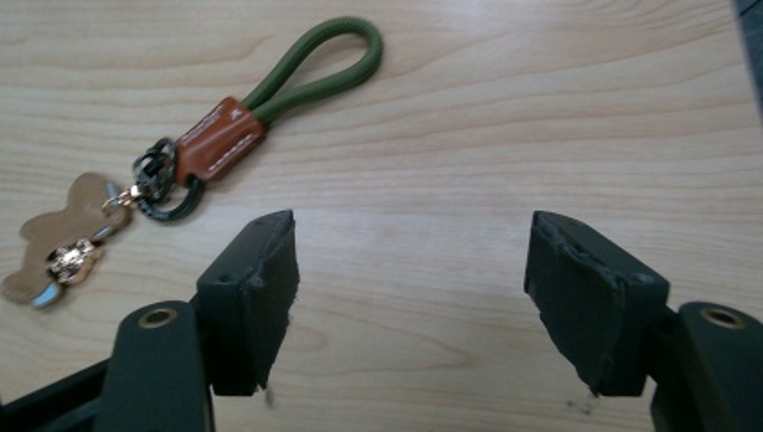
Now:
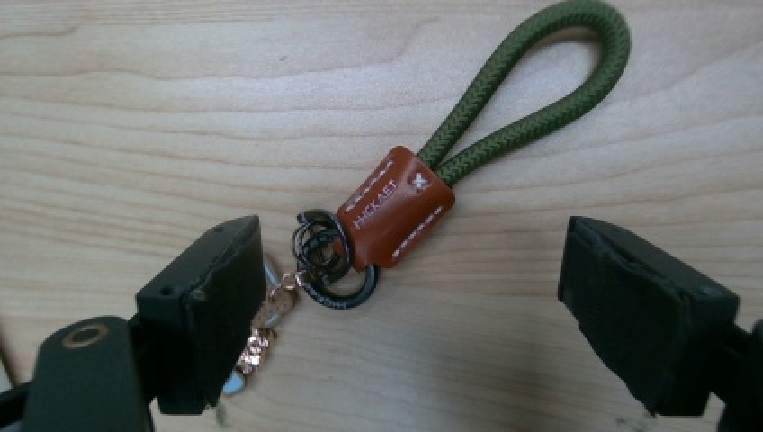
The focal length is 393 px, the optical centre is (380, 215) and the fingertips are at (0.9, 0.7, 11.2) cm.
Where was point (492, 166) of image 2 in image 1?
[297, 118]
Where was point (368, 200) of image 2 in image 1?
[198, 130]
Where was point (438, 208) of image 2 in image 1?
[249, 135]
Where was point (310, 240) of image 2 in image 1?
[151, 162]
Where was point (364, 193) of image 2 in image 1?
[198, 127]
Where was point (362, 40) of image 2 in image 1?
[223, 48]
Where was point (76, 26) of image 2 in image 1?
[27, 38]
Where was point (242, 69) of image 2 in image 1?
[137, 63]
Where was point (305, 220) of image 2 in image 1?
[151, 149]
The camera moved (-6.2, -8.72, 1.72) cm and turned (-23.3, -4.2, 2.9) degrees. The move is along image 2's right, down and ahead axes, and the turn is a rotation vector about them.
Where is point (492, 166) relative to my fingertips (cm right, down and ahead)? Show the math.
In image 1: (297, 118)
Lens distortion: small
Without the rotation = (297, 118) rotated by (23.3, 4.2, -2.9) degrees = (302, -75)
Parallax in y = -75 - 166 = -241 px
Pixels from centre = -75 - 215 = -290 px
Depth = (focal length * move down - pixels from centre * move ahead) / parallax = (393 * (-8.72) - (-290) * 1.72) / (-241) = (-3426.96 - (-498.8)) / (-241) = -2928.16 / (-241) = 12.2 cm
Right of the camera = (x - centre x) * depth / focal length = (492 - 380) * 12.2 / 393 = 3.5 cm
Down from the camera = (y - centre y) * depth / focal length = (166 - 215) * 12.2 / 393 = -1.5 cm
Offset = (right, down, depth) - fingertips = (3.5, -1.5, 12.2) - (0.9, 0.7, 11.2) = (2.6, -2.2, 1.0) cm
Between the fingers? no
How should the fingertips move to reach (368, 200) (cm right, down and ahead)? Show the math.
In image 1: (198, 130)
Lens distortion: small
Without the rotation = (198, 130) rotated by (23.3, 4.2, -2.9) degrees = (193, -47)
Parallax in y = -47 - 200 = -247 px
Pixels from centre = -47 - 215 = -262 px
Depth = (focal length * move down - pixels from centre * move ahead) / parallax = (393 * (-8.72) - (-262) * 1.72) / (-247) = (-3426.96 - (-450.64)) / (-247) = -2976.32 / (-247) = 12.0 cm
Right of the camera = (x - centre x) * depth / focal length = (368 - 380) * 12.0 / 393 = -0.4 cm
Down from the camera = (y - centre y) * depth / focal length = (200 - 215) * 12.0 / 393 = -0.5 cm
Offset = (right, down, depth) - fingertips = (-0.4, -0.5, 12.0) - (0.9, 0.7, 11.2) = (-1.3, -1.2, 0.8) cm
Between the fingers? maybe
